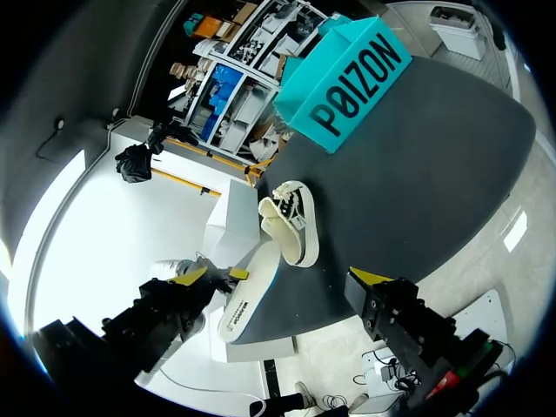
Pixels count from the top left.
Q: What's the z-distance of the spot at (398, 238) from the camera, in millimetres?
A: 254mm
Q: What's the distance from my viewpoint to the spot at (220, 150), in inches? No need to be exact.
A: 97in
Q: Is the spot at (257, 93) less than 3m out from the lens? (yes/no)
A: yes
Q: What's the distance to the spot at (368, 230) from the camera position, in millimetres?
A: 313mm
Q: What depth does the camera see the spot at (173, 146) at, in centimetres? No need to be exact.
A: 213cm
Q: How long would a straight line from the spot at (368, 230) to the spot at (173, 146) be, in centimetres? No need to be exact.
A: 258cm
